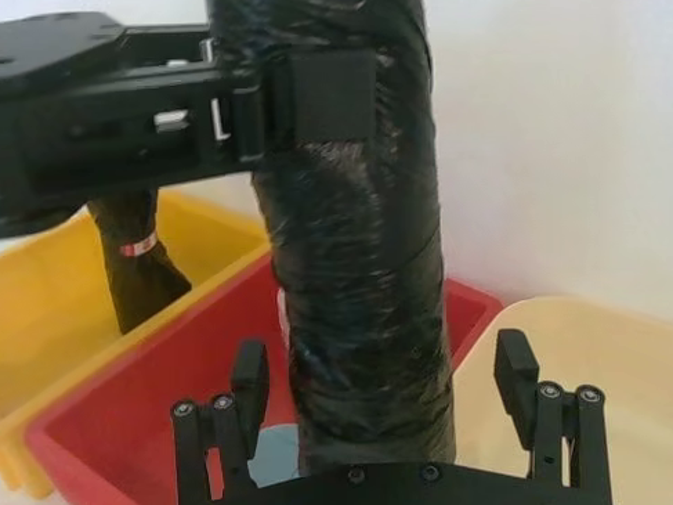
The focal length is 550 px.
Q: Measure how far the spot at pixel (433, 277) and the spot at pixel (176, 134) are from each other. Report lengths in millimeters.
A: 72 mm
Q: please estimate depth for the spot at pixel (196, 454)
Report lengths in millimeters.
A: 122 mm
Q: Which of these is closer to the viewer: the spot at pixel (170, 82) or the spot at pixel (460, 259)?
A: the spot at pixel (170, 82)
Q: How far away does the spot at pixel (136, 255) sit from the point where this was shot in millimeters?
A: 400 mm
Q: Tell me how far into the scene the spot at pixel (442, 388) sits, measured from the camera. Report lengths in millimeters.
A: 155 mm
